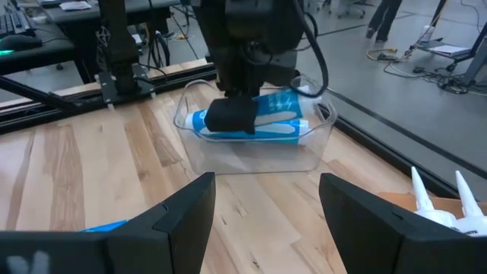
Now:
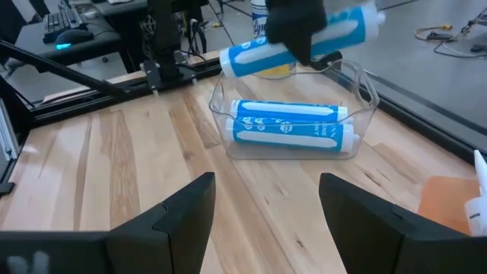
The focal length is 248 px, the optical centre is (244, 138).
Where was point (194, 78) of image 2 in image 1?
[153, 92]
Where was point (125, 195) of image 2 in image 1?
[68, 221]
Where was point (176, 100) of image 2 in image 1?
[132, 114]
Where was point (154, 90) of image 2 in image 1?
[109, 104]
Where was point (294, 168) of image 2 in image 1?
[252, 186]
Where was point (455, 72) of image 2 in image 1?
[401, 90]
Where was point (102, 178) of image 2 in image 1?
[42, 202]
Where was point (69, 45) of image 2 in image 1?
[11, 52]
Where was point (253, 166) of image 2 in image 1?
hidden
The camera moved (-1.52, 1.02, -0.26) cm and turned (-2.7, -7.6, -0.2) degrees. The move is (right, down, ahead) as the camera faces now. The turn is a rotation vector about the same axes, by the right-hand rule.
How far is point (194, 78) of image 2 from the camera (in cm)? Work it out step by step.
Same point in image 1: (153, 92)
Lens distortion: small
With the camera's turn undone = (153, 92) rotated by (2.7, 7.6, 0.2) degrees = (188, 82)
Parallax in x = 188 − 194 = -6 px, too small to triangulate
Estimated depth ≈ 68.6 cm
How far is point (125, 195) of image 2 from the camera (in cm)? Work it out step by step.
Same point in image 1: (68, 221)
Lens distortion: small
With the camera's turn undone = (68, 221) rotated by (2.7, 7.6, 0.2) degrees = (115, 202)
Parallax in x = 115 − 125 = -10 px
Pixels from centre = 115 − 244 = -129 px
Depth = (focal length × move right − pixels from centre × move ahead) ÷ parallax = (248 × (-1.52) − (-129) × (-0.26)) ÷ (-10) = (-376.96 − 33.54) ÷ (-10) = -410.5 ÷ (-10) = 41.0 cm
